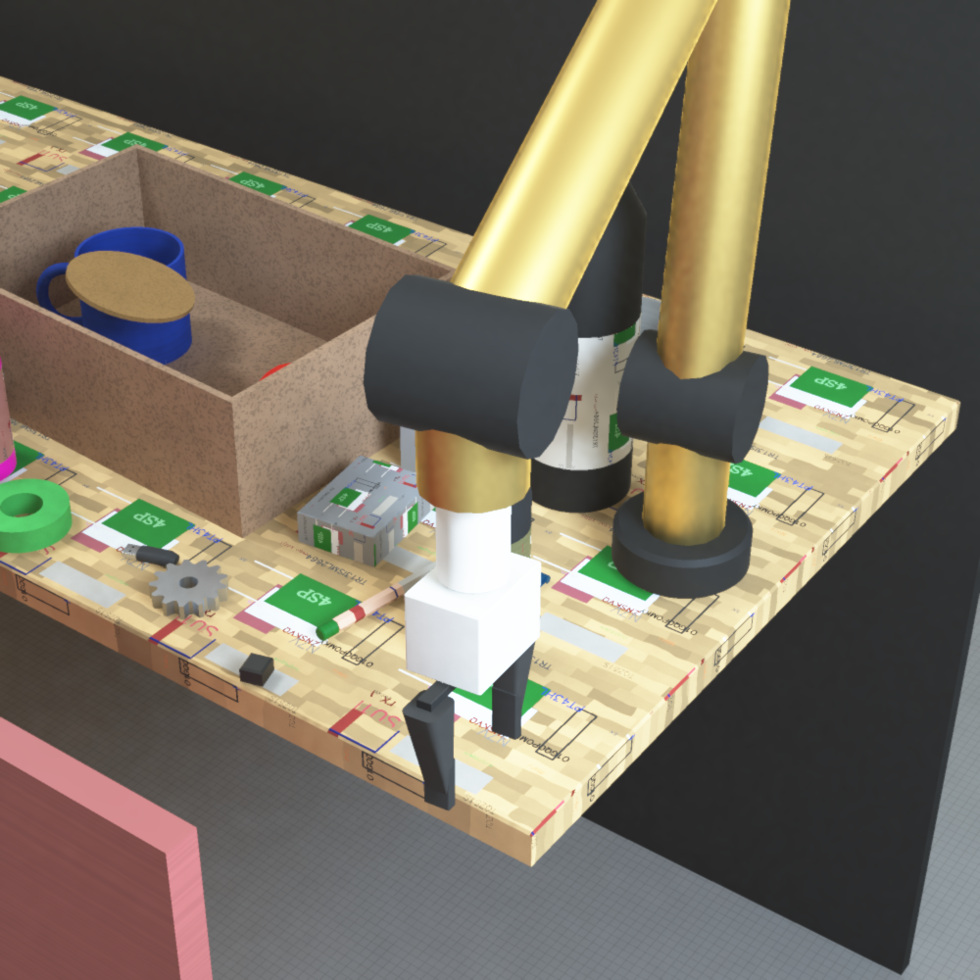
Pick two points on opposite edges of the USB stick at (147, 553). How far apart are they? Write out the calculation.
Real size ≈ 4.4 cm
Edge pixels: (123, 549), (178, 560)
Apparent size = √((178 − 123)² + (560 − 549)²) = 56 px
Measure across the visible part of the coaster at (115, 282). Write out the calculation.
Real size ≈ 10.3 cm
Edge pixels: (67, 271), (193, 302)
Apparent size = √((193 − 67)² + (302 − 271)²) = 130 px
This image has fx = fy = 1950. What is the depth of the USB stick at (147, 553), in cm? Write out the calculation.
Distance = focal length × real size ÷ apparent size = 1950 × 4.4 ÷ 56 = 153.2 cm
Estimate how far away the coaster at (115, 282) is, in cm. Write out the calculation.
Distance = focal length × real size ÷ apparent size = 1950 × 10.3 ÷ 130 = 154.5 cm
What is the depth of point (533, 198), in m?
1.005
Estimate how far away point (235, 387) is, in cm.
164.0
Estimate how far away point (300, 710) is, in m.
1.306
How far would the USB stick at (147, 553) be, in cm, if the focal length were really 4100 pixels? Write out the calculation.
Distance = focal length × real size ÷ apparent size = 4100 × 4.4 ÷ 56 = 322.1 cm
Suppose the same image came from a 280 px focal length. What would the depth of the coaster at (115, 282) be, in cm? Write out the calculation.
Distance = focal length × real size ÷ apparent size = 280 × 10.3 ÷ 130 = 22.2 cm
